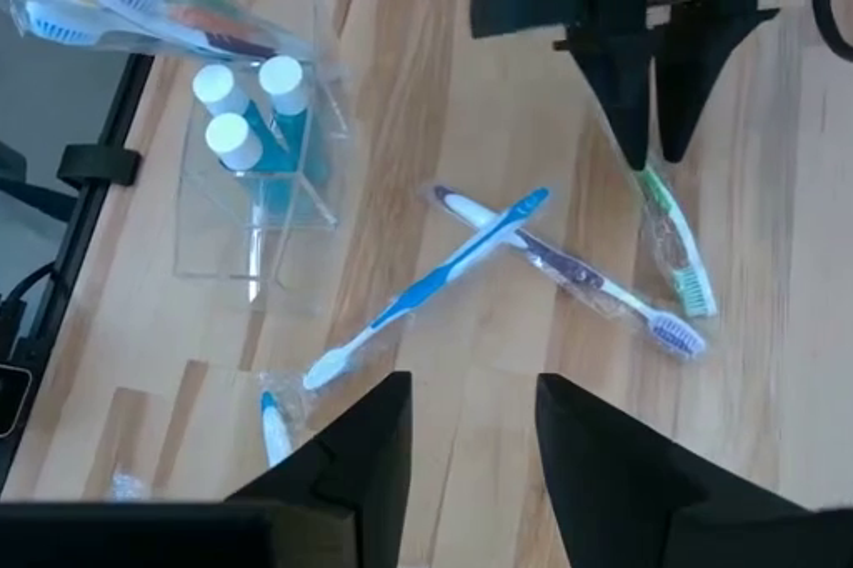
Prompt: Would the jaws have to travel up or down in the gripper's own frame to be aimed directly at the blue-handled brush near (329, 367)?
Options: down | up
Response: down

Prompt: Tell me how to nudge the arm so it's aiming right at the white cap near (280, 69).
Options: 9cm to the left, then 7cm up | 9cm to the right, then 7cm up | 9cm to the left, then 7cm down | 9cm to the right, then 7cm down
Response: 9cm to the left, then 7cm up

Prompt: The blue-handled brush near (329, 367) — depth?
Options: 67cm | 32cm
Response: 32cm

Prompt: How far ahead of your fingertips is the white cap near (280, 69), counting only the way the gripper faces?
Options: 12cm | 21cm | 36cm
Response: 21cm

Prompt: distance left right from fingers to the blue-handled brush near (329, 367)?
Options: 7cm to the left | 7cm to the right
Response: 7cm to the left

